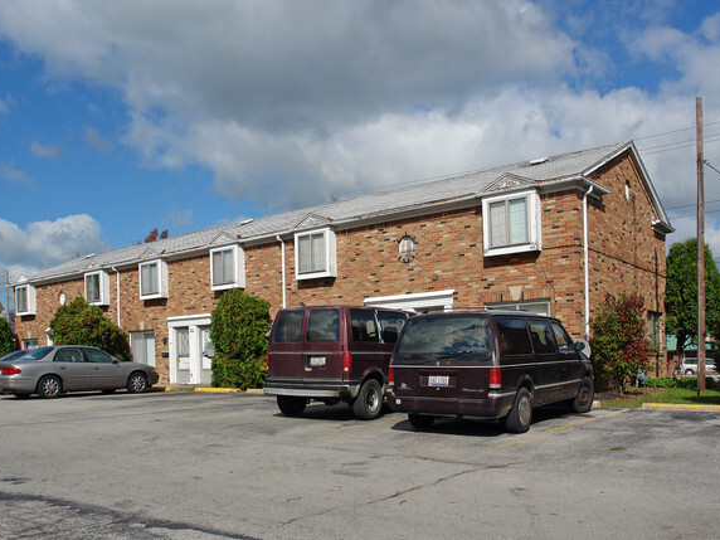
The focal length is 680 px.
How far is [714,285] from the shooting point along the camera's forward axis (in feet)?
101

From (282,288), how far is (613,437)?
14607 mm

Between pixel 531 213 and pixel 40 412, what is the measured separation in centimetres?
1196

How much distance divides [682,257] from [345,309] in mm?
23729

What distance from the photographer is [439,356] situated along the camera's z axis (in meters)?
10.00

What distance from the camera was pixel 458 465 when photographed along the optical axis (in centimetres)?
780

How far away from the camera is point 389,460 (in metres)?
8.19

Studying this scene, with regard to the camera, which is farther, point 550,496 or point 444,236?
point 444,236

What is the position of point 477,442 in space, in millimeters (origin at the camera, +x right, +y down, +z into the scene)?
(1635, 2397, 9432)

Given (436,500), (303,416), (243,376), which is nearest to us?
(436,500)

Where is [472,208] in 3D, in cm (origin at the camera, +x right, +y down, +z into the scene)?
(296, -162, 1783)

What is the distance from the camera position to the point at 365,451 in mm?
8861

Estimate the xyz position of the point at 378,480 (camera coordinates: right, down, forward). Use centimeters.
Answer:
(19, 219, 707)

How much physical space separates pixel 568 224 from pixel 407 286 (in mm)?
4999

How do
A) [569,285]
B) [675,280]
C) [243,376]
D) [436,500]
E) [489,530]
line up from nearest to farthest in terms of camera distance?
[489,530]
[436,500]
[569,285]
[243,376]
[675,280]

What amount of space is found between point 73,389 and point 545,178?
1391 cm

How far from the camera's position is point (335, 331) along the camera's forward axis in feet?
39.2

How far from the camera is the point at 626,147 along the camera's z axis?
1948 centimetres

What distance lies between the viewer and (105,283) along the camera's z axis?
30.5 meters

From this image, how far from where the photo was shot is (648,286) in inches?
833

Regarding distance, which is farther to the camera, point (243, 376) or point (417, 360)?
point (243, 376)

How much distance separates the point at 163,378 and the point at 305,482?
2163 centimetres

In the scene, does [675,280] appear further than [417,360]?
Yes
